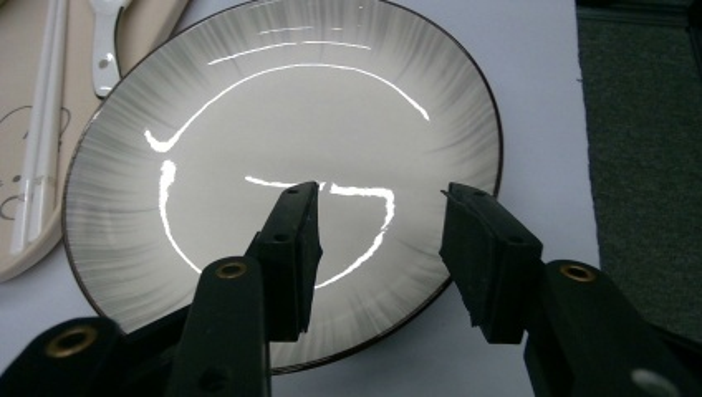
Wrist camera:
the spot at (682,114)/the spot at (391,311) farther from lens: spot at (682,114)
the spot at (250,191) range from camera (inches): 7
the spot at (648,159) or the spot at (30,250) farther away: spot at (648,159)
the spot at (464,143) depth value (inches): 6
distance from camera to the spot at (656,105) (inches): 35
